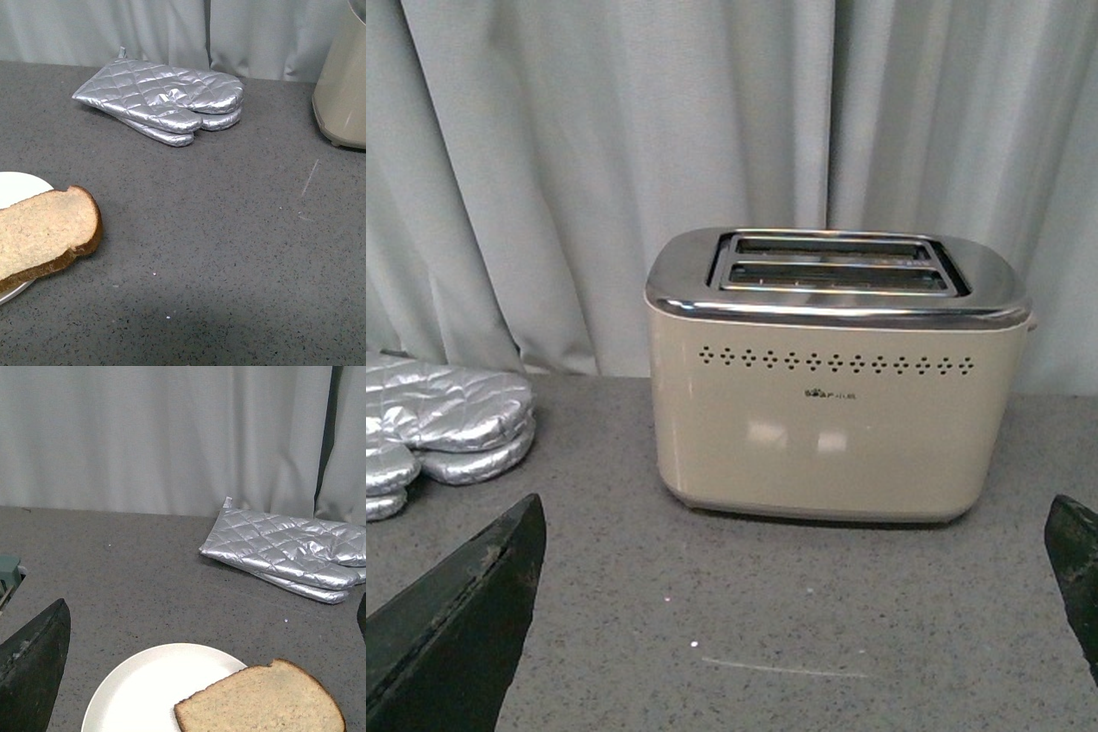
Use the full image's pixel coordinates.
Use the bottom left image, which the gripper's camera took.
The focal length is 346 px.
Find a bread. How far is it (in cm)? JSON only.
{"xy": [264, 711], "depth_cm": 31.7}
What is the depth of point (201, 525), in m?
0.625
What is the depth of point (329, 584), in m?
0.463
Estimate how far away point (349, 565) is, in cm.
49.9
